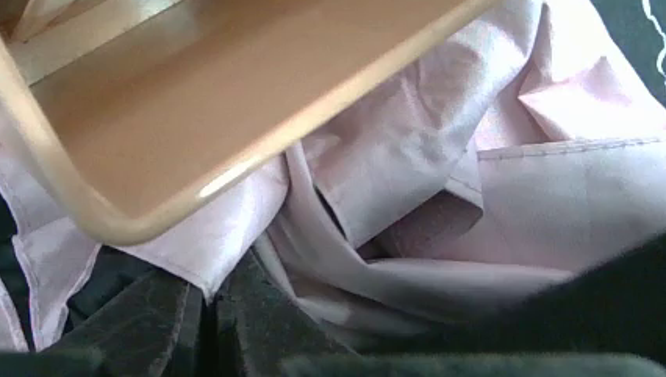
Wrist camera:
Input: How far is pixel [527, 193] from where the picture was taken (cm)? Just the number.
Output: 13.2
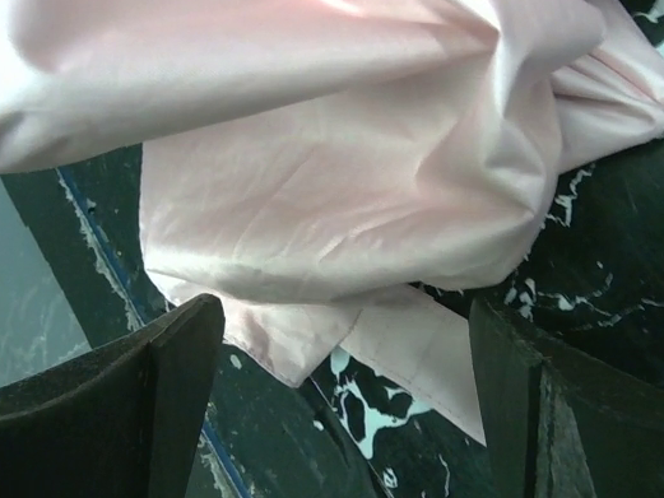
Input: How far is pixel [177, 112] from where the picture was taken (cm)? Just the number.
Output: 8.3
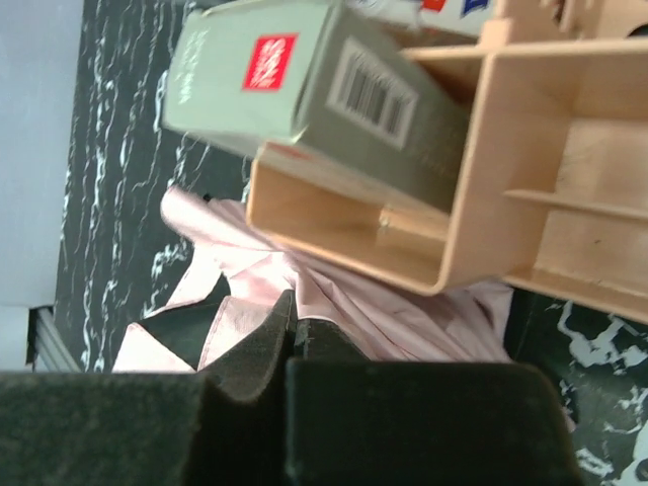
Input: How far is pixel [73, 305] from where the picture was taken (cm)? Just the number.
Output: 54.5
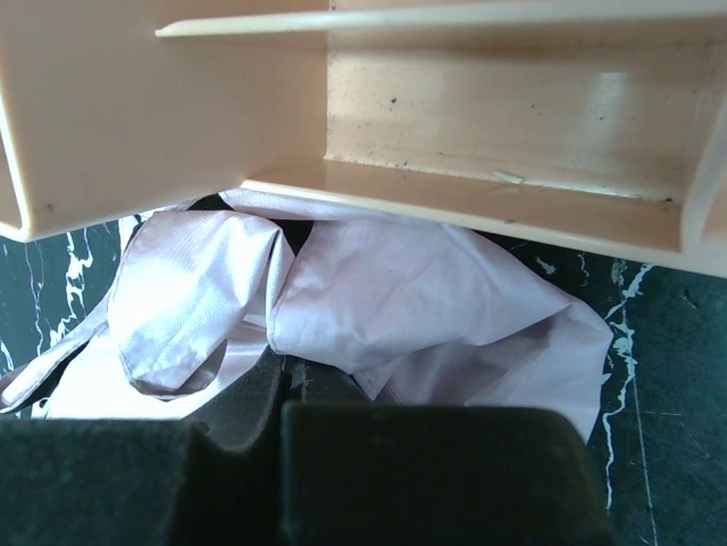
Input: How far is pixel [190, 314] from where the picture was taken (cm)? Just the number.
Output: 12.1
